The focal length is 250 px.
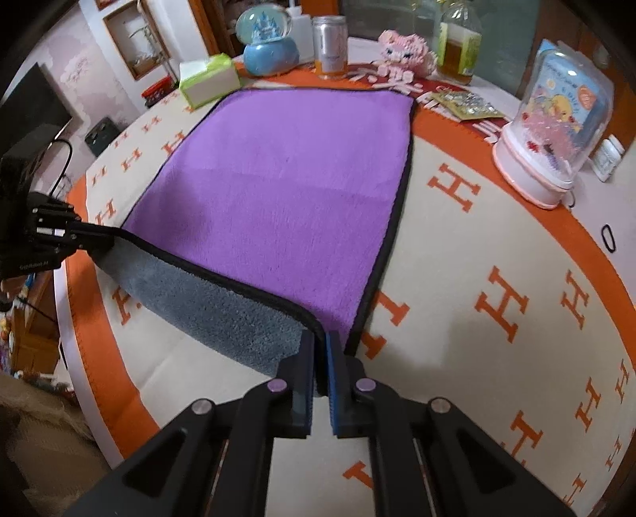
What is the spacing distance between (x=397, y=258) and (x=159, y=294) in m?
0.187

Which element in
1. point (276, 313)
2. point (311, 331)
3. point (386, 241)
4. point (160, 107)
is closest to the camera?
point (311, 331)

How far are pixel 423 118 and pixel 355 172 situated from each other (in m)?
0.144

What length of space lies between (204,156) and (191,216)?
0.088 metres

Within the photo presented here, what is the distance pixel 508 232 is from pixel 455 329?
11.0cm

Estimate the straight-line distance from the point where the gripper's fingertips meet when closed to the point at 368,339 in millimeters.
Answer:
40

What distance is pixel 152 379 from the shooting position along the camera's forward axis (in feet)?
0.511

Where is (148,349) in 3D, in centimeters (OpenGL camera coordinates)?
(-14.8, -6.6, -16.6)

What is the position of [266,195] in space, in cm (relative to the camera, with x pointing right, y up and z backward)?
(-4.6, 6.8, -20.2)

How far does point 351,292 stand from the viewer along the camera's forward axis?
16.2cm

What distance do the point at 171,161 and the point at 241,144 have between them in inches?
4.08

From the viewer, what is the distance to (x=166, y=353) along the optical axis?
0.536 feet

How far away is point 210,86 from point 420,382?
1.570 ft

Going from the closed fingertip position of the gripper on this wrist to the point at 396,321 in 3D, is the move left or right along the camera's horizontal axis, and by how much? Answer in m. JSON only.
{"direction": "right", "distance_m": 0.051}

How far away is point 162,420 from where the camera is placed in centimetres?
14.2

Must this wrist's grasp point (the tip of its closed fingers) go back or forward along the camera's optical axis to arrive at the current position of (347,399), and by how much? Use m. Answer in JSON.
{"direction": "back", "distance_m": 0.056}

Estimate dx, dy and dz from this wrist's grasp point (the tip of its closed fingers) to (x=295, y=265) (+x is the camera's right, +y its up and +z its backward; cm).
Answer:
(-1.8, 4.2, -4.5)

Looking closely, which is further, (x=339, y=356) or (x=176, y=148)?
(x=176, y=148)

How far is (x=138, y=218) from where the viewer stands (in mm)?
217

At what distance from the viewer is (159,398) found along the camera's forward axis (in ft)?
0.490

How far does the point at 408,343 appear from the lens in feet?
0.489

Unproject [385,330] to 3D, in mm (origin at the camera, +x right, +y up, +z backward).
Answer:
(44, -38, -154)

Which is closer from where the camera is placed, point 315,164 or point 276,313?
point 276,313

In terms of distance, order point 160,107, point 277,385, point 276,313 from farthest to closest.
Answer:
point 160,107 > point 276,313 > point 277,385

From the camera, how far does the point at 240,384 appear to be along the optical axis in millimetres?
151

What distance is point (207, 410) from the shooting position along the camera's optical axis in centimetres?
6.2
